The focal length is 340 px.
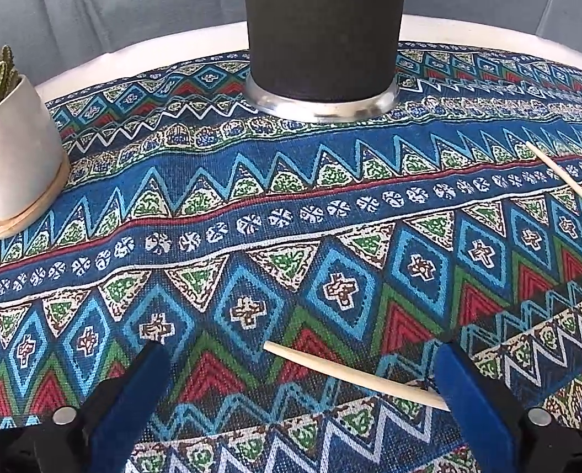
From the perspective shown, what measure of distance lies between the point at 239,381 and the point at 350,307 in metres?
0.050

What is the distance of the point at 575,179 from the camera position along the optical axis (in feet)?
0.580

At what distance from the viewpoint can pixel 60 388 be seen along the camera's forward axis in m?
0.104

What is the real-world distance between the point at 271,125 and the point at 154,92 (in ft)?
0.403

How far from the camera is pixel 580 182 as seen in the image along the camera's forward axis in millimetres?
175

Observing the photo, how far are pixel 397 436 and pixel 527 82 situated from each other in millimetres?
364

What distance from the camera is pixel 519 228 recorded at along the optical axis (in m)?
0.150

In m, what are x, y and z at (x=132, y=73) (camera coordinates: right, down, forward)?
(-0.195, -0.202, 0.351)

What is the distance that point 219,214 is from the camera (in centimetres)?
15.8

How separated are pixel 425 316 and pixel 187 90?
22.5cm

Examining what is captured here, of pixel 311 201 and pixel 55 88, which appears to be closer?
pixel 311 201

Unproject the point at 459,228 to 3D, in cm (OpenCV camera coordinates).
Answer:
(8.1, -0.4, 15.0)

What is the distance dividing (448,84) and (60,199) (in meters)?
0.305

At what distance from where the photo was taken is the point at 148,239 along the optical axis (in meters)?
0.148

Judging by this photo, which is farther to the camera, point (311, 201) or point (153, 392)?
point (311, 201)

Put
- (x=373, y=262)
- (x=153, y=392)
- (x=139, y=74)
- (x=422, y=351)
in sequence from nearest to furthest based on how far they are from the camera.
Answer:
(x=153, y=392) → (x=422, y=351) → (x=373, y=262) → (x=139, y=74)

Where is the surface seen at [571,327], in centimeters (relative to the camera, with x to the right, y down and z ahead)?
(12.9, 4.0, 11.3)

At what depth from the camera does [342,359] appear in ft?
0.375

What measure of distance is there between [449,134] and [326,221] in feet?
0.379

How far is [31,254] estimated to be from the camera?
147mm

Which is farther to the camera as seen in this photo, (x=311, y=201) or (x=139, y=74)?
(x=139, y=74)

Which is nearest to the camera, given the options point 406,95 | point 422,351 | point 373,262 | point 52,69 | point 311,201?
point 422,351

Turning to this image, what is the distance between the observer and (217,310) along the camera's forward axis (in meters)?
0.127
